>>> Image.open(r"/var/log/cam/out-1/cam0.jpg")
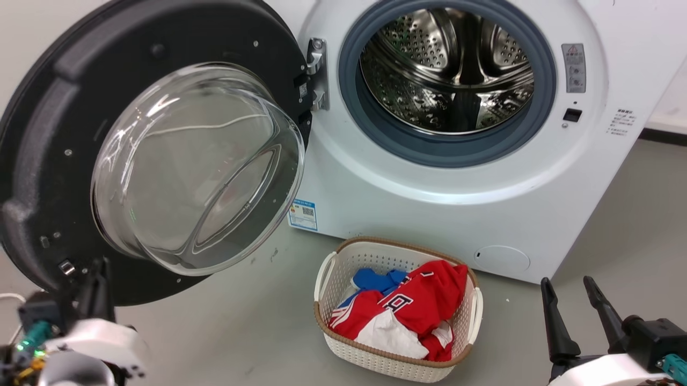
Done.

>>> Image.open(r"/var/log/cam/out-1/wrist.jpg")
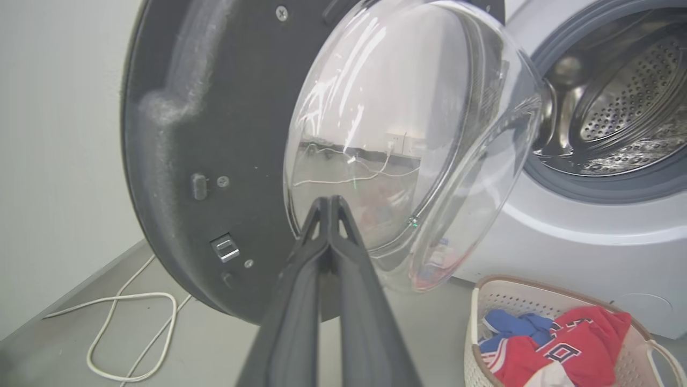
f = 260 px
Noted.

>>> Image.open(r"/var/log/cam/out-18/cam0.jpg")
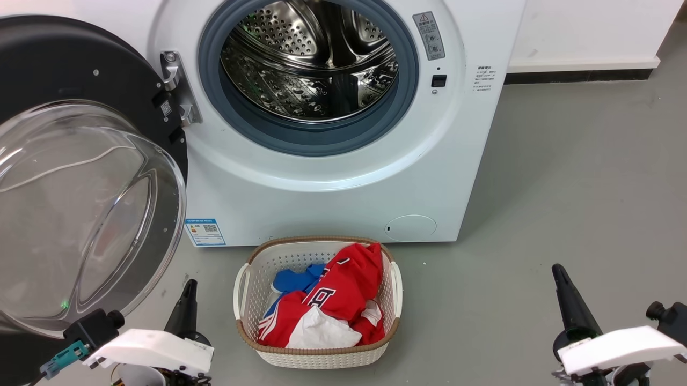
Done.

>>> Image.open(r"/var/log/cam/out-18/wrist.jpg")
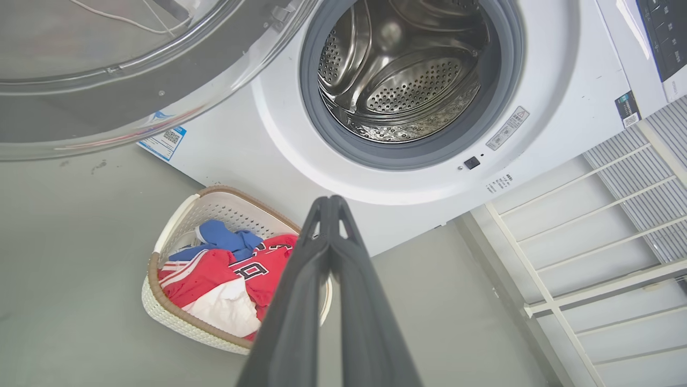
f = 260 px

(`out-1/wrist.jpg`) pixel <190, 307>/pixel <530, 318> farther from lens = pixel <190, 307>
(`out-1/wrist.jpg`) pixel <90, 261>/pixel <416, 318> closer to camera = pixel <416, 318>
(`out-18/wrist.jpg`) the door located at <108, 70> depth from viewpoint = 0.228 m
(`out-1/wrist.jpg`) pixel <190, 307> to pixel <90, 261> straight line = 0.335 m
